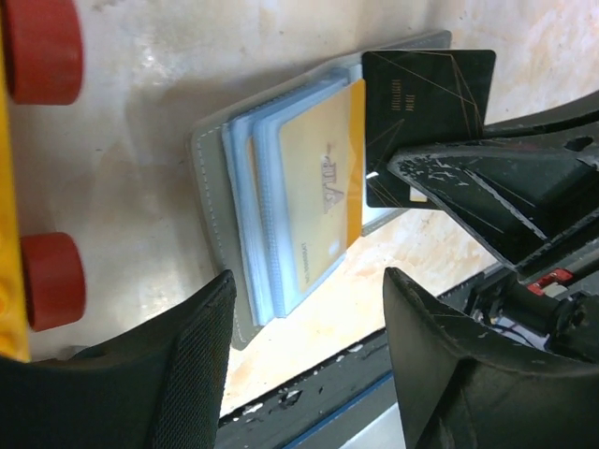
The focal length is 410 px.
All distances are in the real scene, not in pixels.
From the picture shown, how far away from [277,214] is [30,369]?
0.11m

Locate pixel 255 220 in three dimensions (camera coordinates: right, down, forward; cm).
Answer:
(-1.5, -0.2, 14.5)

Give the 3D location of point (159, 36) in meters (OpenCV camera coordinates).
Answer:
(-0.042, -0.056, 0.121)

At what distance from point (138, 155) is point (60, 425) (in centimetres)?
10.0

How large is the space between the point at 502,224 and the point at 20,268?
0.19 meters

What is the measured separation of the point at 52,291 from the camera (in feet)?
0.36

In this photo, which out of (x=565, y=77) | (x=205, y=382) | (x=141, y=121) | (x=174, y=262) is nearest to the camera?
(x=205, y=382)

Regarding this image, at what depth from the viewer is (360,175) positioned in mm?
185

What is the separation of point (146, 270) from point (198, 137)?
61 mm

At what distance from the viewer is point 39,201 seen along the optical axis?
0.12m

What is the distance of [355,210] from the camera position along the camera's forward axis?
193mm

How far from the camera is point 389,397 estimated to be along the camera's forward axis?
38.2 centimetres

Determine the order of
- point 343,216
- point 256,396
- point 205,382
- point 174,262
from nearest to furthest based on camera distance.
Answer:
point 205,382
point 174,262
point 343,216
point 256,396

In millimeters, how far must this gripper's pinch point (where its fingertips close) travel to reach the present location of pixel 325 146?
51

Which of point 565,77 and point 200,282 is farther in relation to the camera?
point 565,77

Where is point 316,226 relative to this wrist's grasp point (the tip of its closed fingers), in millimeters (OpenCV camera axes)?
(3, -18, 23)

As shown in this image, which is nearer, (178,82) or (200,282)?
(178,82)

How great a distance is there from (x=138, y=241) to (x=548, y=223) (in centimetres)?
17.1

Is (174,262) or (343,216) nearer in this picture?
(174,262)

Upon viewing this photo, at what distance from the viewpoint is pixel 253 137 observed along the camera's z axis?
5.11 inches

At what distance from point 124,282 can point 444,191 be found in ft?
0.48

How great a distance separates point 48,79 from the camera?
8.7 centimetres

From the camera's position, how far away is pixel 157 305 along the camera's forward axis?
165 mm

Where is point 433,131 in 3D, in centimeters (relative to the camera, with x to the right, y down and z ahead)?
(6.2, -4.3, 18.3)

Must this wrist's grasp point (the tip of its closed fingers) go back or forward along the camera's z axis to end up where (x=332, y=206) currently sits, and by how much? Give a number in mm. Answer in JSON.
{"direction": "forward", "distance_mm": 28}

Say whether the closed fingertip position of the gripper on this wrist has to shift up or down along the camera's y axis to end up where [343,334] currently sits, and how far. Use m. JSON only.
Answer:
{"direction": "down", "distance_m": 0.058}

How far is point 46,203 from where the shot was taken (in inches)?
4.76
